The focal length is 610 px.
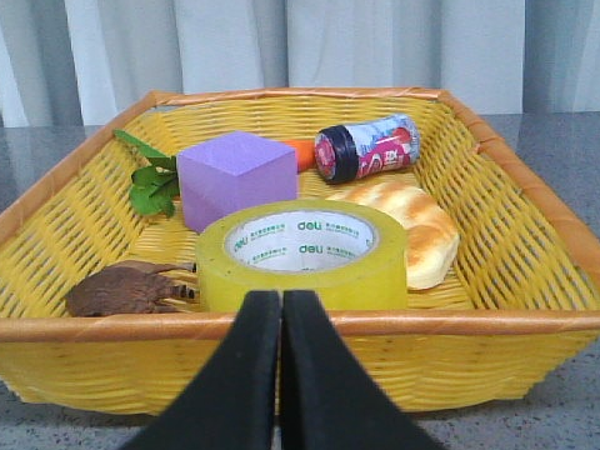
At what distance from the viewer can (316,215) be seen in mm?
356

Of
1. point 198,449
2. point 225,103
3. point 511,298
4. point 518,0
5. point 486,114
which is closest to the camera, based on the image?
point 198,449

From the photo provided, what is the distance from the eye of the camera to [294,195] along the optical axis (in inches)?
17.27

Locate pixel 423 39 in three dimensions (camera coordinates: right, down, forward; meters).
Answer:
(0.141, -0.212, 0.698)

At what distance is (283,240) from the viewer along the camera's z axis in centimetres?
36.0

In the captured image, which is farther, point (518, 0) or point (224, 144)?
point (518, 0)

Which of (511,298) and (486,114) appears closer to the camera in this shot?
(511,298)

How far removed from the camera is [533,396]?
291mm

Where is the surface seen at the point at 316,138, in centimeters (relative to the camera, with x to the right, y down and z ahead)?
(1.4, -7.3, 51.4)

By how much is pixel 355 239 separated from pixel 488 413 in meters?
0.11

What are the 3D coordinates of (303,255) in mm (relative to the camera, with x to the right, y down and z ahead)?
(2, 18, 366)

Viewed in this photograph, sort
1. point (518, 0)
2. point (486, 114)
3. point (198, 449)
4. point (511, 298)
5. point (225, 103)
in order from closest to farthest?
1. point (198, 449)
2. point (511, 298)
3. point (225, 103)
4. point (518, 0)
5. point (486, 114)

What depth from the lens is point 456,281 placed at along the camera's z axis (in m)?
0.37

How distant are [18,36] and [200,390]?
0.73 m

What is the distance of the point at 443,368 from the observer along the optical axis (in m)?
0.25

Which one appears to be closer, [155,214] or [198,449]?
[198,449]

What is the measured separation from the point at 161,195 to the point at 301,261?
0.15 metres

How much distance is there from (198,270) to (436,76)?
504 millimetres

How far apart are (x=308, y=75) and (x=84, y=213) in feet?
1.27

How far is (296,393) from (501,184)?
1.052 ft

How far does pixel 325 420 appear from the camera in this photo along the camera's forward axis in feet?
0.24

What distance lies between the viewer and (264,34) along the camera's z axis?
694 mm

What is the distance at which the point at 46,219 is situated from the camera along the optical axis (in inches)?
13.29
